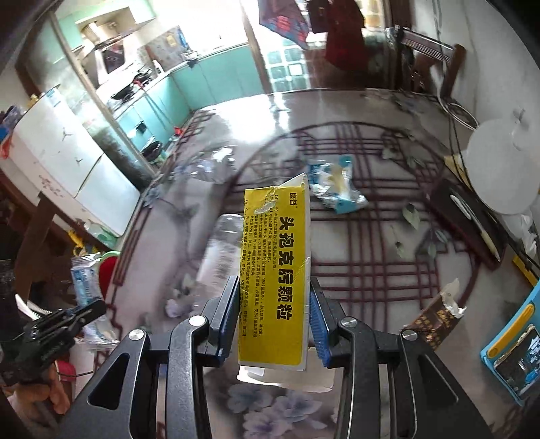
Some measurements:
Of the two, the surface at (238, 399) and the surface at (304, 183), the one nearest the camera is the surface at (304, 183).
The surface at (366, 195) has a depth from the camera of 28.5 centimetres.
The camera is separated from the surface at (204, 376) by 20.5 centimetres.
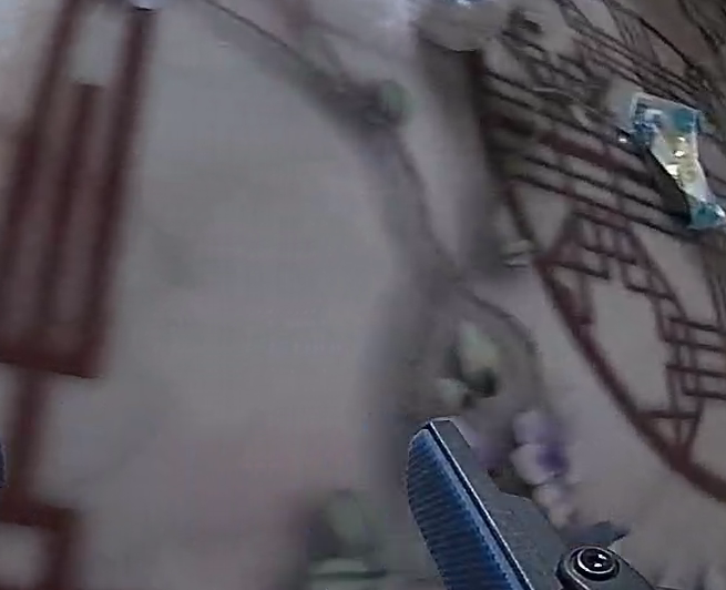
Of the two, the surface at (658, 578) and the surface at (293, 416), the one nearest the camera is the surface at (293, 416).
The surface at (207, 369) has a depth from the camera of 23.0 centimetres.
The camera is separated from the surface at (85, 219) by 22.8 centimetres.
